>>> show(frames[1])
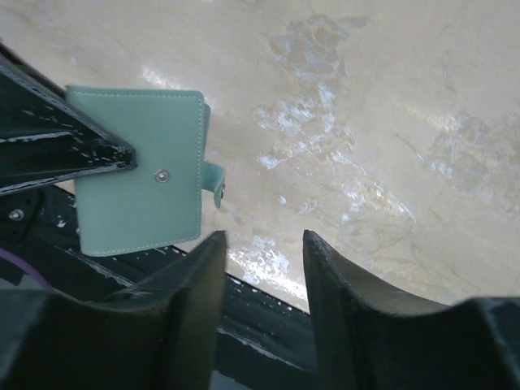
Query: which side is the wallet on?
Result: Left
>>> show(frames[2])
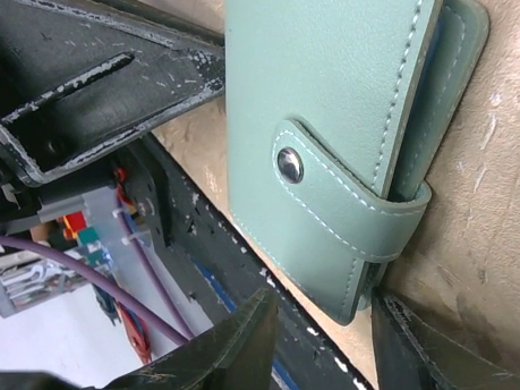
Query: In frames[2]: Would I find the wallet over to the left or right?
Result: Right
